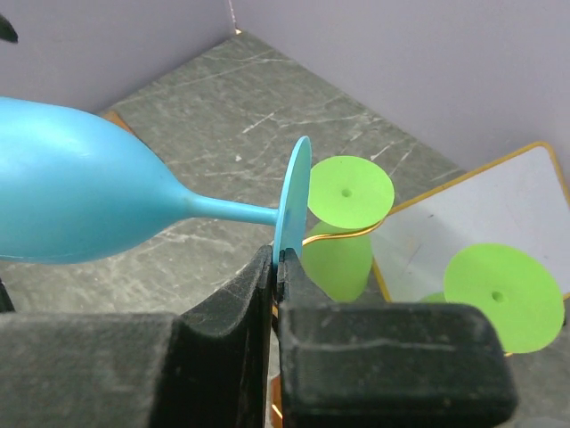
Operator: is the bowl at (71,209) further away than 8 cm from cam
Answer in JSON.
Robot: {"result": true}
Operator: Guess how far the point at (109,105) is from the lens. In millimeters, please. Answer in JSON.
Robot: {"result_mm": 799}
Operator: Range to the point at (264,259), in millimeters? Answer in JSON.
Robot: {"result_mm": 133}
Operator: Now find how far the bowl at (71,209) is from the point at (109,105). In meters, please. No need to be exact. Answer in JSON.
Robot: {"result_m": 0.77}
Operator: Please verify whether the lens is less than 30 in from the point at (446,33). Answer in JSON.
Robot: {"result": true}
